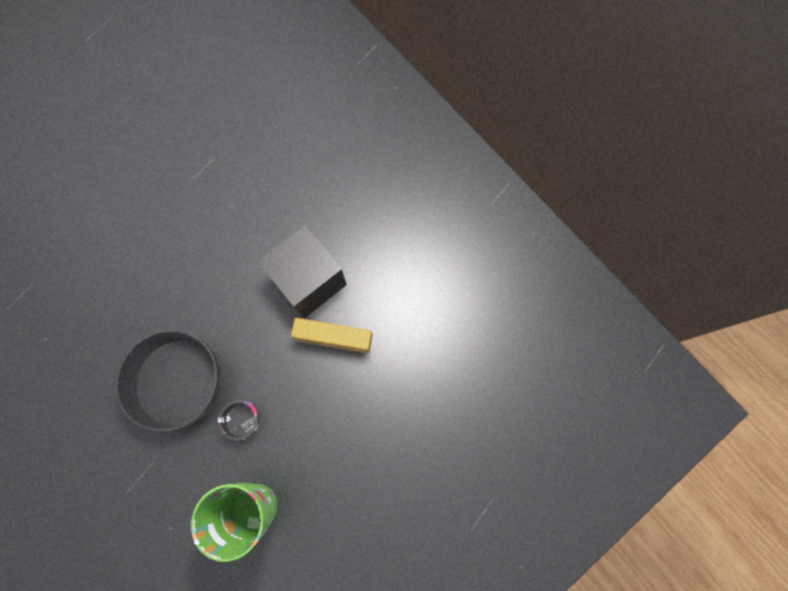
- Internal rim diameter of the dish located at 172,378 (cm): 9.0 cm
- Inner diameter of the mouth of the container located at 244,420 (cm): 3.3 cm
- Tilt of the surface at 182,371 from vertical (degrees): 90 deg
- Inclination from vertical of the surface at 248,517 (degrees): 90 deg
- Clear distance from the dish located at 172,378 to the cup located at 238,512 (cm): 7.1 cm
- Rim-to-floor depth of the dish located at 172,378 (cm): 2.8 cm
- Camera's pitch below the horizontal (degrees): 76 deg
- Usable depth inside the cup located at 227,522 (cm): 7.9 cm
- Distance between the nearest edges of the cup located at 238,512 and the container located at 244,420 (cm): 4.0 cm
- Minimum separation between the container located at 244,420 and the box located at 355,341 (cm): 7.3 cm
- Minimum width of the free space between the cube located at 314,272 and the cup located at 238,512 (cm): 15.7 cm
